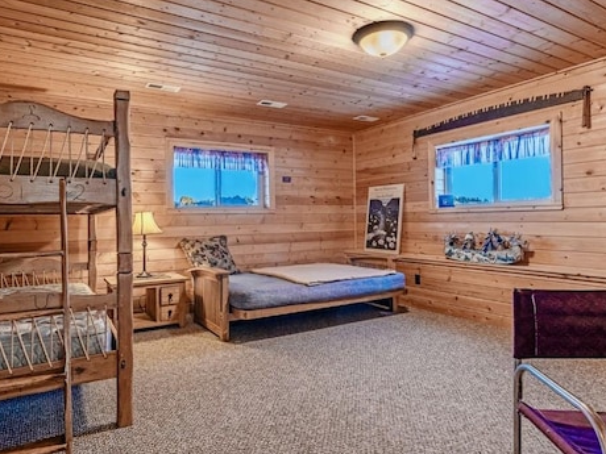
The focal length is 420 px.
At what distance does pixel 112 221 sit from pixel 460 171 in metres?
4.09

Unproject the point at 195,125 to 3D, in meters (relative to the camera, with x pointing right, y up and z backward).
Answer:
(-1.33, 1.24, -5.15)

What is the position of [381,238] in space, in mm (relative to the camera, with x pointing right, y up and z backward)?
(1069, -170, -5903)

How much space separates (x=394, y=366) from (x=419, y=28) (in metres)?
2.45

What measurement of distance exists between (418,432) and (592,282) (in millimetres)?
2440

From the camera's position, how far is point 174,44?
317cm

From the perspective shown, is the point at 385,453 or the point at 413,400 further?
the point at 413,400

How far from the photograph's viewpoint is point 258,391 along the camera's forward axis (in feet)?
8.85

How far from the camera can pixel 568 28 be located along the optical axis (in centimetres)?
320

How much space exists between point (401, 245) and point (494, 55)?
2685 millimetres

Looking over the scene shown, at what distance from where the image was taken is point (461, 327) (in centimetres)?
429

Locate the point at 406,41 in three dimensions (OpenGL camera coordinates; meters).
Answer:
(0.75, 1.35, -3.18)

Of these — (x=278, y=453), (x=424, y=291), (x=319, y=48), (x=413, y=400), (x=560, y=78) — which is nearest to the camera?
(x=278, y=453)

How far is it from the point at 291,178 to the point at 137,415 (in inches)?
159

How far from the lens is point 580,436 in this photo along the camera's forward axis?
1390 millimetres

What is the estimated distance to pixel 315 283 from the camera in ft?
13.9

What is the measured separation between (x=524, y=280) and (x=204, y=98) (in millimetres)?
3708

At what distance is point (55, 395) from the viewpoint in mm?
2569

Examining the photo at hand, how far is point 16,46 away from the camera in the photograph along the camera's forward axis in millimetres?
3082

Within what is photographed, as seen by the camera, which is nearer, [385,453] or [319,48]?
[385,453]

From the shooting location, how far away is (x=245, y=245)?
547 cm

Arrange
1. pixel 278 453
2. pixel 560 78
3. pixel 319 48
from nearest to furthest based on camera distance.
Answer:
pixel 278 453
pixel 319 48
pixel 560 78

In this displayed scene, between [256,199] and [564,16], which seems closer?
[564,16]
